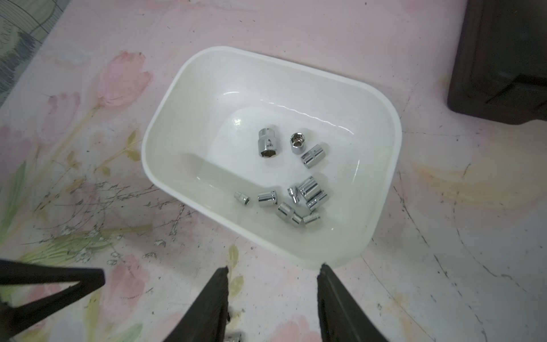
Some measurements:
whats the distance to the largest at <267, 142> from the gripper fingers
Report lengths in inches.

6.8

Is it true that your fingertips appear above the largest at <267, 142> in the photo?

no

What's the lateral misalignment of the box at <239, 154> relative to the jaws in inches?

1.7 left

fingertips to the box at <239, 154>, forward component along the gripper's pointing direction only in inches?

7.0

